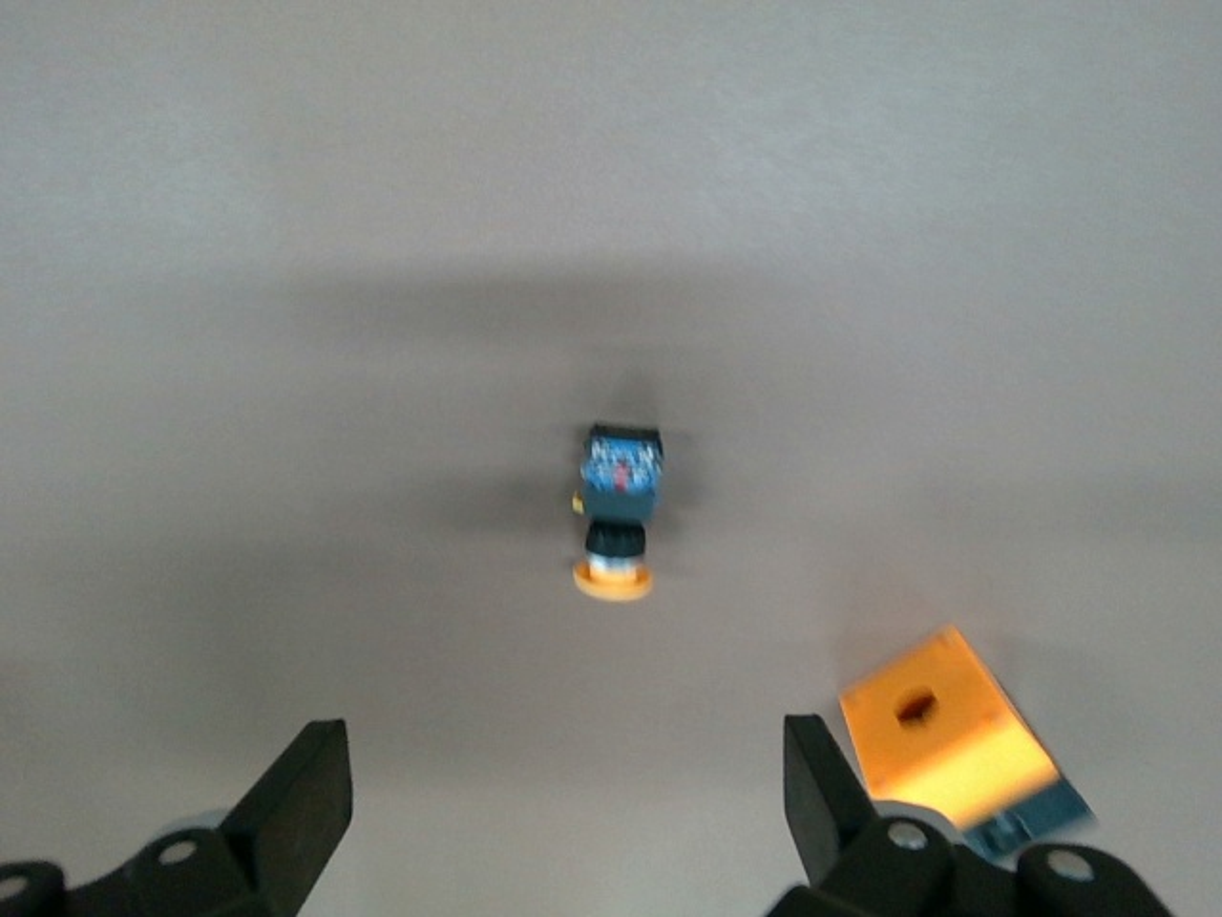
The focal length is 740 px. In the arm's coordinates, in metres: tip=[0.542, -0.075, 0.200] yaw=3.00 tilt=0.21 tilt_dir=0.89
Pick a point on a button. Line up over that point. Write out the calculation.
Button: pixel (617, 512)
Where the gripper would land: (630, 477)
Offset right in the picture ≈ -0.006 m
Offset up in the picture ≈ -0.017 m
Picture right, in the arm's axes = (cos(yaw), sin(yaw)) = (cos(3.00), sin(3.00)) = (-0.990, 0.141)
Picture up, in the arm's axes = (-sin(yaw), cos(yaw)) = (-0.141, -0.990)
Move = offset right × picture right + offset up × picture up = -0.006 × (-0.990, 0.141) + (-0.017) × (-0.141, -0.990) = (0.008, 0.016) m
Target = tip + move = (0.542, -0.075) + (0.008, 0.016) = (0.550, -0.059) m
Distance to move = √(0.008² + 0.016²) = 0.018 m
Lined up before moving (within 0.02 m)? 0.018 < 0.02, so yes
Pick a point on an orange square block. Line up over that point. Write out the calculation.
Orange square block: pixel (944, 726)
Where the gripper would land: (630, 477)
Offset right in the picture ≈ 0.142 m
Offset up in the picture ≈ -0.104 m
Picture right, in the arm's axes = (cos(yaw), sin(yaw)) = (cos(3.00), sin(3.00)) = (-0.990, 0.141)
Picture up, in the arm's axes = (-sin(yaw), cos(yaw)) = (-0.141, -0.990)
Move = offset right × picture right + offset up × picture up = 0.142 × (-0.990, 0.141) + (-0.104) × (-0.141, -0.990) = (-0.126, 0.123) m
Target = tip + move = (0.542, -0.075) + (-0.126, 0.123) = (0.416, 0.048) m
Distance to move = √((-0.126)² + 0.123²) = 0.176 m
Lined up before moving (within 0.02 m)? 0.176 ≥ 0.02, so no
